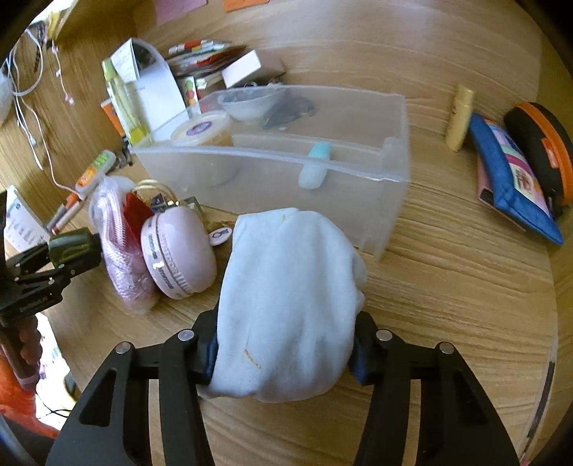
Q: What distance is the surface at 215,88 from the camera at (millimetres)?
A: 278
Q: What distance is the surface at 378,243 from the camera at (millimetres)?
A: 146
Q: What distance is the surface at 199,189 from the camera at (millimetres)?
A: 195
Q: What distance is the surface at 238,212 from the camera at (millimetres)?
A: 200
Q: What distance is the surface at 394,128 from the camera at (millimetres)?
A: 205
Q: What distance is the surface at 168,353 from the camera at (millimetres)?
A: 62
